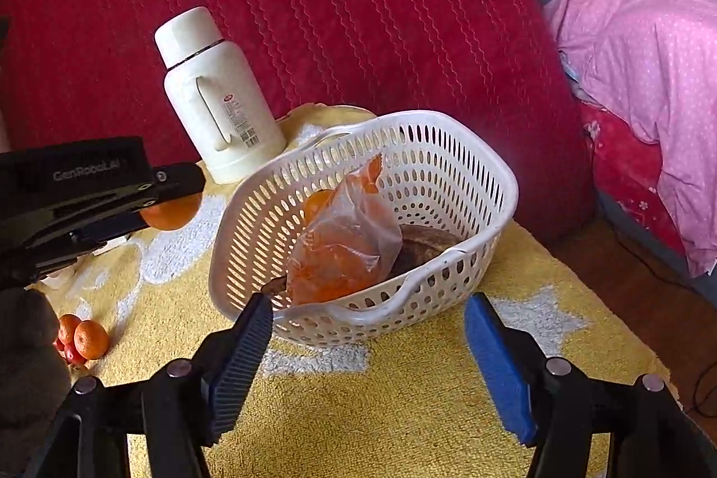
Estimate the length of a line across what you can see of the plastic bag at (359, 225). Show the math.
True size ~ 5.4 cm
Endpoints: (295, 242), (395, 216)
Size in pixels = sqrt((395 - 295)**2 + (242 - 216)**2) = 103 px
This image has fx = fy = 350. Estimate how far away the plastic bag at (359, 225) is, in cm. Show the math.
Distance from the camera = focal length * true size / size in pixels = 350 * 5.4 / 103 = 18.3 cm
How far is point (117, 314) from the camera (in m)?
0.300
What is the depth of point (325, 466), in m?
0.135
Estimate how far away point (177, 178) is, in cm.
15.5
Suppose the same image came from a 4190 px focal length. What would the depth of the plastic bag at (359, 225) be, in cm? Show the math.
Distance from the camera = focal length * true size / size in pixels = 4190 * 5.4 / 103 = 219.7 cm
